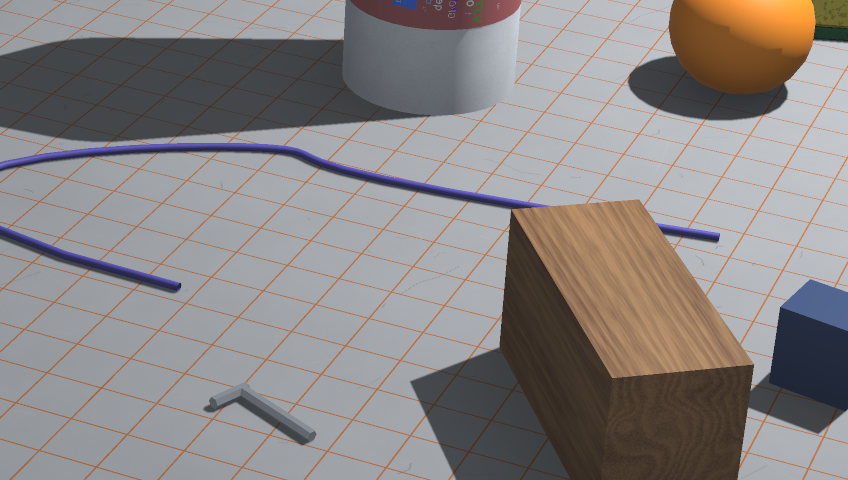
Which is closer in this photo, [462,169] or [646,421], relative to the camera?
[646,421]

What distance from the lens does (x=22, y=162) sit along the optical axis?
989mm

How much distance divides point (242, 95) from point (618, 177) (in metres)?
0.17

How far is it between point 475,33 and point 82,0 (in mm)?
205

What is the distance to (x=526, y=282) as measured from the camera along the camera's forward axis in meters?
0.85

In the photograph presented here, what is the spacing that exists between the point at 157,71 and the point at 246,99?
0.05 metres

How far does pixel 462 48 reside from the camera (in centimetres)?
103.9

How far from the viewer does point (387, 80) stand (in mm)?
1049

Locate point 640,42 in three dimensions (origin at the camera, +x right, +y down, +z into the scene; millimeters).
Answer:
(99, -91, 1130)

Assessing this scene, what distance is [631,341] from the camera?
0.79 metres

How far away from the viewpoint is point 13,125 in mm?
1021

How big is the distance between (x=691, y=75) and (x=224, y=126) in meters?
0.21

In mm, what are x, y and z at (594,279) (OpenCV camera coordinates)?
(57, 13, 824)

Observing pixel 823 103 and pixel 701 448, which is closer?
pixel 701 448

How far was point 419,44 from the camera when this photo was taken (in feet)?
3.40

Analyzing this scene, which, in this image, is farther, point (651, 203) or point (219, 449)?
point (651, 203)

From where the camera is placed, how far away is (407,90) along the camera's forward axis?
3.437ft
